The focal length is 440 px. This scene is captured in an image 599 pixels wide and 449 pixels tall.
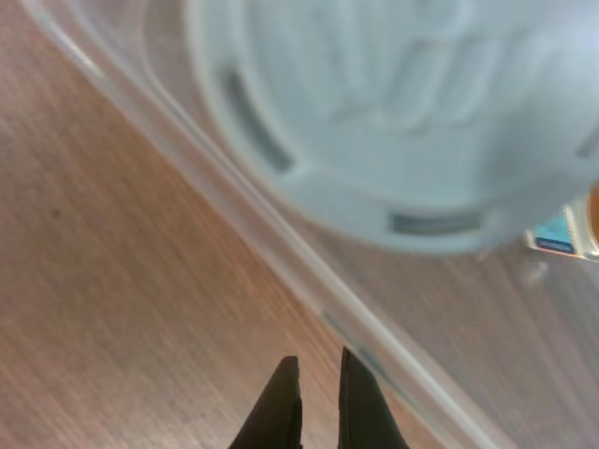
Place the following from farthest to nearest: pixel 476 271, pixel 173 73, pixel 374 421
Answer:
pixel 476 271 → pixel 173 73 → pixel 374 421

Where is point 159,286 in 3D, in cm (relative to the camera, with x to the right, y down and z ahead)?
(-5.3, 2.4, 16.8)

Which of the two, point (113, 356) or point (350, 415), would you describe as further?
point (113, 356)

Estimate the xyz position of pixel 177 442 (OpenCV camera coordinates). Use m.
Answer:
(-0.048, 0.086, 0.173)

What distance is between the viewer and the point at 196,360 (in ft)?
0.563

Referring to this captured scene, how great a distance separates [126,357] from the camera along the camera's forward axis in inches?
6.64

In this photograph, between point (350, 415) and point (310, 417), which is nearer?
point (350, 415)

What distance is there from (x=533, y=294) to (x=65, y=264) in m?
0.189

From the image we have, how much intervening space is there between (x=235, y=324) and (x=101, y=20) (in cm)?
12.4

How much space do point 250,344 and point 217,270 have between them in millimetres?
32

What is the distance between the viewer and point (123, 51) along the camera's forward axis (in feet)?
0.527

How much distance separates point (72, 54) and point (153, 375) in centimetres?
12.4

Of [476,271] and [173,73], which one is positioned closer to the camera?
[173,73]

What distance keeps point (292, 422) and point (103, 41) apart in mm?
153

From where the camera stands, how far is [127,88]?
16.2cm

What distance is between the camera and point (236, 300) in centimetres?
17.1

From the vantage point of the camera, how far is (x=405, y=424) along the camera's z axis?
0.602ft

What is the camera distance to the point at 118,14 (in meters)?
0.160

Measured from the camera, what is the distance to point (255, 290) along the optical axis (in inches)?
6.77

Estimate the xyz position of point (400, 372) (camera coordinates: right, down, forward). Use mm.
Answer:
(42, 61, 181)

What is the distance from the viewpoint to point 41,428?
167mm

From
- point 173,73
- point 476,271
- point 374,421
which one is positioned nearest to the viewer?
point 374,421

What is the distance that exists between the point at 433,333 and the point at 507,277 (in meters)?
0.039
